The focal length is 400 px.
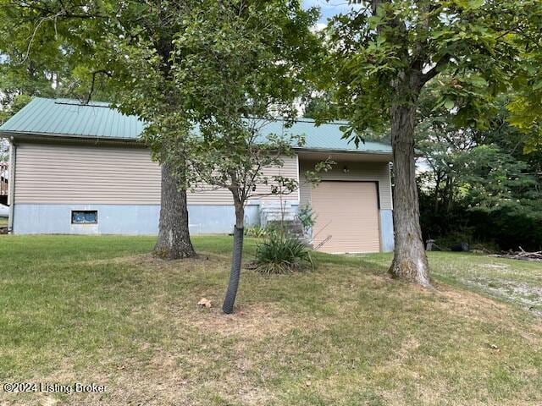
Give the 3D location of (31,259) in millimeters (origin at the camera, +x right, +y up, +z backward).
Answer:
(-3752, -883, -6305)

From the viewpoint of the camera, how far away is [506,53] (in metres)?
4.66

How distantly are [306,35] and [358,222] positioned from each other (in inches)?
366

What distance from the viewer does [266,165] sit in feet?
12.5

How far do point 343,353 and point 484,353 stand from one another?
1326 millimetres

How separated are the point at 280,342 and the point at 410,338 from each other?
1264 millimetres

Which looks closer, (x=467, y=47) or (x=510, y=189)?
(x=467, y=47)

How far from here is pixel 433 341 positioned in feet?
12.5

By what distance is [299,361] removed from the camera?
10.9ft

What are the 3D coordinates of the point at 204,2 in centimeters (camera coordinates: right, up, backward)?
(-65, 198, -395)

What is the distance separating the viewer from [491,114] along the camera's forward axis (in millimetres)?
5145

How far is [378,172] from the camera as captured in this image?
51.1 feet

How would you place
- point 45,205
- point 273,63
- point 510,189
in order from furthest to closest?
point 510,189 → point 45,205 → point 273,63

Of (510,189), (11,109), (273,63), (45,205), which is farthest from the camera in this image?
(11,109)

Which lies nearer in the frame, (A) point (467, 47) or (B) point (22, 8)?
(A) point (467, 47)

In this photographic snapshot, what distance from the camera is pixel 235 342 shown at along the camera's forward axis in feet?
11.6

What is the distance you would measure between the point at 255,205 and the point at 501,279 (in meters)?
7.85

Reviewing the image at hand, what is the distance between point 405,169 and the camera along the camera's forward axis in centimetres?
562

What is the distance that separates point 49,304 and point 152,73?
2492 millimetres

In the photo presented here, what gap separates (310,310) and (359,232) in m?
11.2

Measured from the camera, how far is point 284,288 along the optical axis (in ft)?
16.4

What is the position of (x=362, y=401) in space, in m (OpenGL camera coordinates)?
(0.64, -1.38, -2.80)

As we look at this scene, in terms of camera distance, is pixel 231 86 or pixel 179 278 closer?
pixel 231 86
